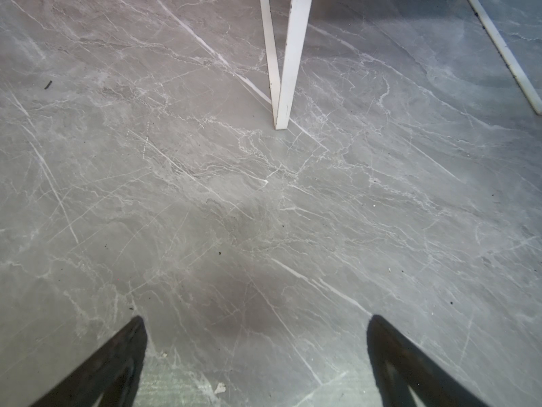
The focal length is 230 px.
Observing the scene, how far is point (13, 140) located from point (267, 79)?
26.6cm

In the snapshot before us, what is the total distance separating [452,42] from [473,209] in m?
0.210

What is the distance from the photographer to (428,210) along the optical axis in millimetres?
215

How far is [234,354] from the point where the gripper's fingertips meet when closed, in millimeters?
93

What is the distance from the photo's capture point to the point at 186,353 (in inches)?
6.50

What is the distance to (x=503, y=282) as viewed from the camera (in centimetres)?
19.8

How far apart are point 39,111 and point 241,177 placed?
22.6 centimetres

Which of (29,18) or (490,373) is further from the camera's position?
(29,18)

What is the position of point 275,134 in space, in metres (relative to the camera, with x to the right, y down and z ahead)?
(0.004, -0.066, 0.233)

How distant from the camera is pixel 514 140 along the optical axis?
0.812 ft

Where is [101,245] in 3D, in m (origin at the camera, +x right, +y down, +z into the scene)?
(-0.144, 0.033, 0.185)

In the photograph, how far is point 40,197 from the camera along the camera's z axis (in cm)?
19.5

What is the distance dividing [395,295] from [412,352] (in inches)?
5.03

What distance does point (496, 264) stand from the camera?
0.664 ft

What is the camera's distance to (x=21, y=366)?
0.154 metres

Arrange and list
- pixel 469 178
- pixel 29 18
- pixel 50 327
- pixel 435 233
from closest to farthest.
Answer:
pixel 50 327, pixel 435 233, pixel 469 178, pixel 29 18

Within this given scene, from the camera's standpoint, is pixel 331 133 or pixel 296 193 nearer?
pixel 296 193

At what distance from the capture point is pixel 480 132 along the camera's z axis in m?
0.249

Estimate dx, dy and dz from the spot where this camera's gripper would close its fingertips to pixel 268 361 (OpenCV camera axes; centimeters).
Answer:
(0.4, 5.8, 7.3)

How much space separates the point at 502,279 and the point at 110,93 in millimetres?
404

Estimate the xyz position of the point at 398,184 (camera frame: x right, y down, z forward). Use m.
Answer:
(0.119, -0.017, 0.222)

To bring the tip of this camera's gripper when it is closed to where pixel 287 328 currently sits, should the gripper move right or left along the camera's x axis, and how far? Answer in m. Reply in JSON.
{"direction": "right", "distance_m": 0.019}

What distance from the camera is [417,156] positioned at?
23.4 centimetres

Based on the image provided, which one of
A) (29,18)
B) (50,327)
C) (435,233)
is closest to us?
(50,327)

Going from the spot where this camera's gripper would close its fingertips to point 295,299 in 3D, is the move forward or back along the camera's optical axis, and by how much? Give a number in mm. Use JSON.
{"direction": "forward", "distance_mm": 88}

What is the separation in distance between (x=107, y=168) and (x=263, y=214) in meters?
0.154
